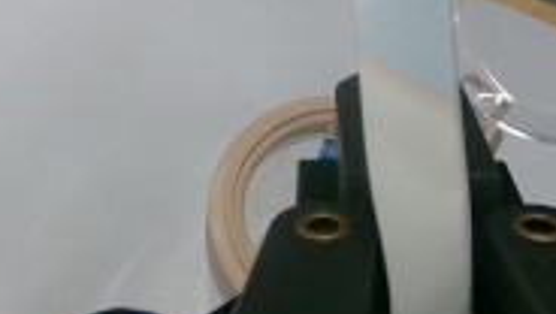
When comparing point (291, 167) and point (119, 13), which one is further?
point (119, 13)

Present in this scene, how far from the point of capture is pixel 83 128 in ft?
0.983

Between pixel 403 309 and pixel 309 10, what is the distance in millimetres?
294

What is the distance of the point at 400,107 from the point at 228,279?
101mm

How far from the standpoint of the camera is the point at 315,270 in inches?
2.79

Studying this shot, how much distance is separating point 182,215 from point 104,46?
0.099 meters

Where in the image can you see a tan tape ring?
(240, 188)

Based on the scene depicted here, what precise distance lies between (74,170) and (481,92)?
6.97 inches

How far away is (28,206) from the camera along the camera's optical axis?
10.91 inches

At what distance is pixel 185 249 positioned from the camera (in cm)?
27.3

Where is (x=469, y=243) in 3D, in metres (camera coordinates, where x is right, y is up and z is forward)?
(0.023, -0.010, 0.076)

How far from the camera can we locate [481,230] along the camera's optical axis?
77 millimetres

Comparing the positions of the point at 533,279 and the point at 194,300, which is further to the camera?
the point at 194,300

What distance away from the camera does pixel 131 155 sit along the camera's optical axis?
29.4 centimetres

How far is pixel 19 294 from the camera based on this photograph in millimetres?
258

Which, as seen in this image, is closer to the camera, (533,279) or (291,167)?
(533,279)

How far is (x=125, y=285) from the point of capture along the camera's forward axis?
263 mm

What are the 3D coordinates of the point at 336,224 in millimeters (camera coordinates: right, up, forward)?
(7, -8, 80)
